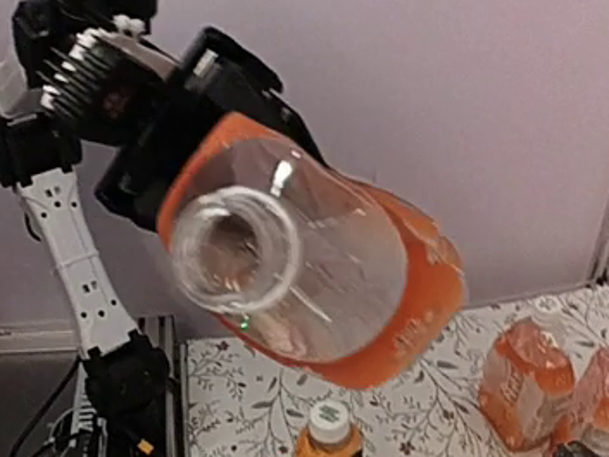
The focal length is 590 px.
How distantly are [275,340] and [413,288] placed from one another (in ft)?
0.14

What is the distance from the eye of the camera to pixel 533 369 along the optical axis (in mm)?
564

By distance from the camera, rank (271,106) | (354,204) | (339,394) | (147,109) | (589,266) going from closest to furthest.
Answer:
(354,204) < (147,109) < (271,106) < (339,394) < (589,266)

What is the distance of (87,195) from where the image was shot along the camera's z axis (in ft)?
2.38

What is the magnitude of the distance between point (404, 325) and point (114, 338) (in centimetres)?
45.6

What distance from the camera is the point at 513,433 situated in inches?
24.49

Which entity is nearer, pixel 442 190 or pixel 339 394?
pixel 339 394

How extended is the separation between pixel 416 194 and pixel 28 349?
1.963 feet

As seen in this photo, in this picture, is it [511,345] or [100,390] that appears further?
[511,345]

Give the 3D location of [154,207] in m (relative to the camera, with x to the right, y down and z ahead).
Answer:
(-0.067, -0.009, 0.256)

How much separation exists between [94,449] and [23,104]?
1.302 ft

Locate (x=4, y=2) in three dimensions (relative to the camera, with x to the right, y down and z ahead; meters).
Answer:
(-0.347, -0.254, 0.580)

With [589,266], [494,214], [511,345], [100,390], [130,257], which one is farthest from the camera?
[589,266]

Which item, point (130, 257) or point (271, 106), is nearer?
point (271, 106)

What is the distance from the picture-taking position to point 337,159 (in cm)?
76.9

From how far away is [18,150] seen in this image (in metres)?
0.54

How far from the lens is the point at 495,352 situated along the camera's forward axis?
0.63m

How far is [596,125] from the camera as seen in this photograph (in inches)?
32.29

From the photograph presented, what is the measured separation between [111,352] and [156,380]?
54mm

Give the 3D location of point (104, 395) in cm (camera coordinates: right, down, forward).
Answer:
(-20.0, 17.0, 55.4)

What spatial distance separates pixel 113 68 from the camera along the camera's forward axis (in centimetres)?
19.2

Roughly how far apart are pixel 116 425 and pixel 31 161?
29.2 cm

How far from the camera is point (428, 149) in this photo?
30.98 inches
